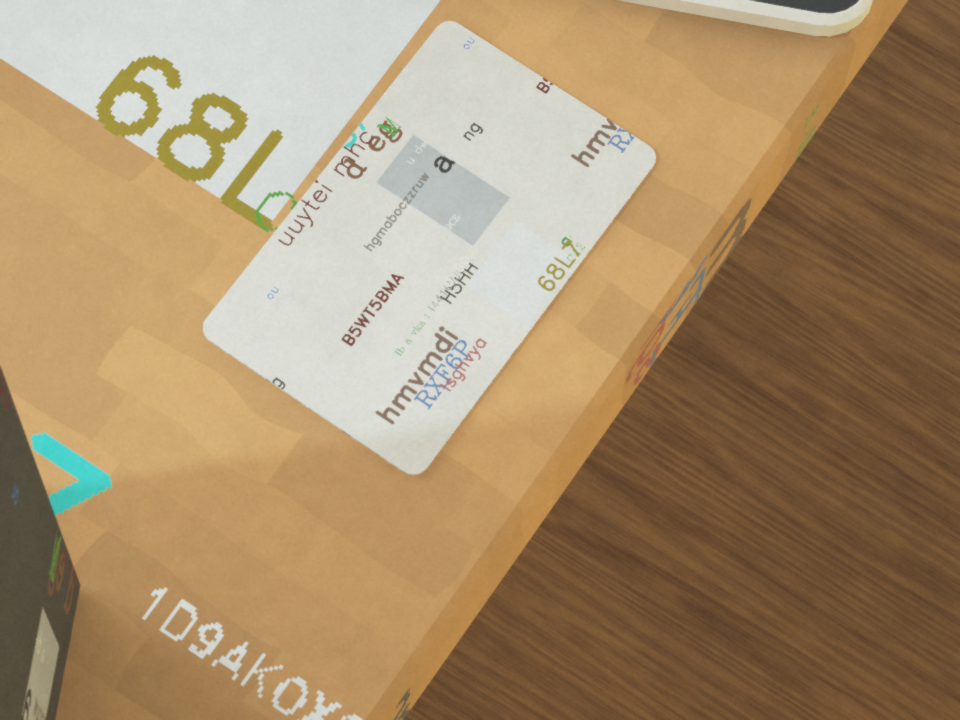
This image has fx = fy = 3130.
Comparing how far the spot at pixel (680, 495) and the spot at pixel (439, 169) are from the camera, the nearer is the spot at pixel (439, 169).
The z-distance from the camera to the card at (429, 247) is 0.631 m.
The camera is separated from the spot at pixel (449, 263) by 0.629 m.
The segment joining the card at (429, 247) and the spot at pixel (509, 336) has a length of 0.025 m.
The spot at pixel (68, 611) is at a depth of 0.594 m.
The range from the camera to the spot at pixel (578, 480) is 1.334 m.
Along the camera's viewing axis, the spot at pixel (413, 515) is 0.612 m out.
